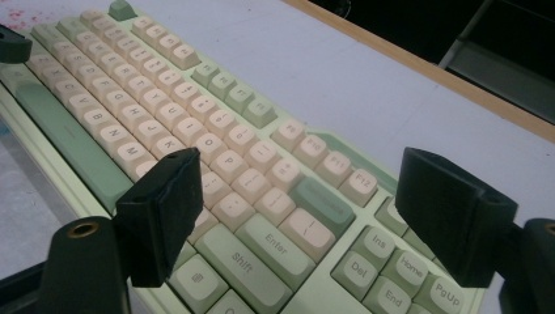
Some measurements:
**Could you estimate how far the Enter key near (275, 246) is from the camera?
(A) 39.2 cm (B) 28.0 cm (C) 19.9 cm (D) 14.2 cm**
D

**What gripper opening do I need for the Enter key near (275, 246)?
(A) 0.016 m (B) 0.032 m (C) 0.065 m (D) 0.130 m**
A

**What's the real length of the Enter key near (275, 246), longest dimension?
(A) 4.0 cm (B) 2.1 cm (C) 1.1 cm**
A

